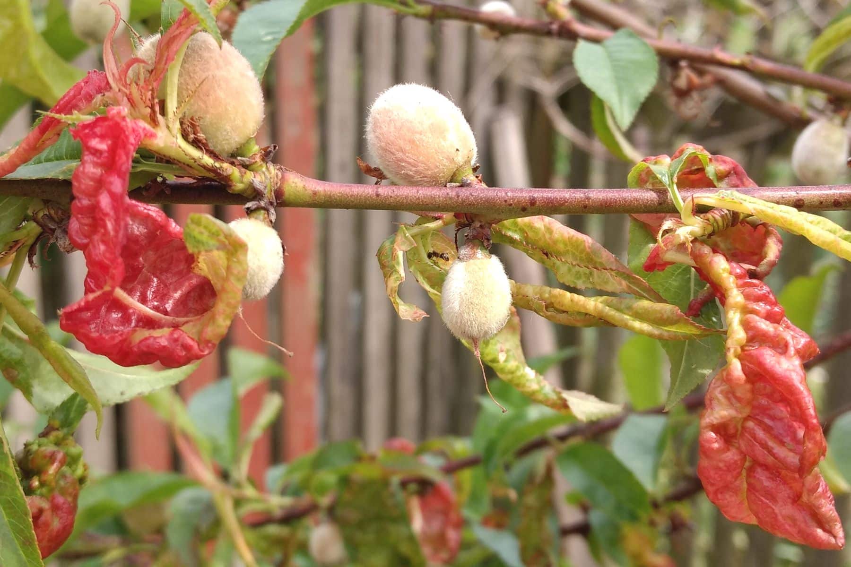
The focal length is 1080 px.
<question>What's the green leaf @ (503, 342)'s width? Roughly is fine.</question>
<answer>1 centimetre</answer>
<question>gripper aperture needed for the puckered leaf @ (763, 416)? Roughly is fine.</question>
<answer>2 centimetres</answer>
<question>Camera distance of the green leaf @ (503, 342)? Roughly is fine.</question>
<answer>23 centimetres</answer>
<question>what is distance of the puckered leaf @ (763, 416) to the camera
Roughly is fine.</question>
<answer>20 centimetres</answer>
<question>What size is the puckered leaf @ (763, 416) along its longest edge? Roughly is fine.</question>
<answer>5 centimetres</answer>
